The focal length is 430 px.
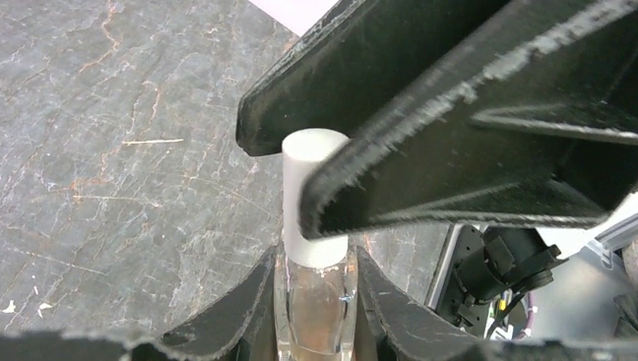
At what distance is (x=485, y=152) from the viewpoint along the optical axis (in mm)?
89

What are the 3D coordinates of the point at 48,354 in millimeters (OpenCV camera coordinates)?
(-21, 14, 32)

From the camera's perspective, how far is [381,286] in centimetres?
10.5

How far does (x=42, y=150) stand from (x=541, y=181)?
48.8 centimetres

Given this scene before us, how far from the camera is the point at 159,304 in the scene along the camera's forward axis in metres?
0.405

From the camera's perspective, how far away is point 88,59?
545mm

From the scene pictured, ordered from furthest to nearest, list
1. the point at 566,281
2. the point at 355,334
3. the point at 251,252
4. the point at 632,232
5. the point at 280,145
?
the point at 632,232
the point at 566,281
the point at 251,252
the point at 355,334
the point at 280,145

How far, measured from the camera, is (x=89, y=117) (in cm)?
49.6

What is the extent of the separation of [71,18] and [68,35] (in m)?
0.037

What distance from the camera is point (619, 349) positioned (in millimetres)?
33

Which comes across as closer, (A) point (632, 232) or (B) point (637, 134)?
(B) point (637, 134)

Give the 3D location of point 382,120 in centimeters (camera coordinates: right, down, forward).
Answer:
(1.1, -1.0, 7.4)

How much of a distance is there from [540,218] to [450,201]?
2.5 centimetres

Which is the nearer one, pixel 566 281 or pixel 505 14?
pixel 505 14

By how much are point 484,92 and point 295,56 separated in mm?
38

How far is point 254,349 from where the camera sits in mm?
72

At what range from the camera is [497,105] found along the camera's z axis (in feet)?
0.267

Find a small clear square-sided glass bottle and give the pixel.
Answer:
[316,326]
